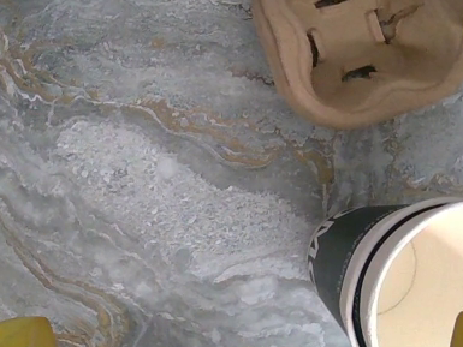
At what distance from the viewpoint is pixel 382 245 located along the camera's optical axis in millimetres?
182

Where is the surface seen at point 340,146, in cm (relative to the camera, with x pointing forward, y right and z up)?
(29.6, 6.9, 1.7)

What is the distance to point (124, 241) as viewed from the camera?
0.919 ft

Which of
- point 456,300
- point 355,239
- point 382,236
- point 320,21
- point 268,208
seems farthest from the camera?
point 268,208

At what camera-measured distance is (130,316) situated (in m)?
0.281

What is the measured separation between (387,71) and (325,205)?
90 mm

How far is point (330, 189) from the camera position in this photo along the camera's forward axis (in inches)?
11.62

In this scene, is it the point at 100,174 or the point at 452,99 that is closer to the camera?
the point at 100,174

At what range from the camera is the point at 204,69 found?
0.285m

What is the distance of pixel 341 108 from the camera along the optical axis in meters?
0.245

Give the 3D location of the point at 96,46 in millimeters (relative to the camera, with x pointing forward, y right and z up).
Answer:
(278, -79, 75)

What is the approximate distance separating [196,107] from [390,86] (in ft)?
0.368

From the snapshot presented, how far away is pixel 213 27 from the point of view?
0.938 feet

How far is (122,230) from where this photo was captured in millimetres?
280

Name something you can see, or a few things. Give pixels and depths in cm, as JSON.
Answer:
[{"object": "coffee cup", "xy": [431, 296], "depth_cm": 25.9}]

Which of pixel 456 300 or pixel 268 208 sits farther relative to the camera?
pixel 268 208

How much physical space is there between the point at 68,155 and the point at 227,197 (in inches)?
3.81

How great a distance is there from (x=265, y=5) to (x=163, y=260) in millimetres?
155
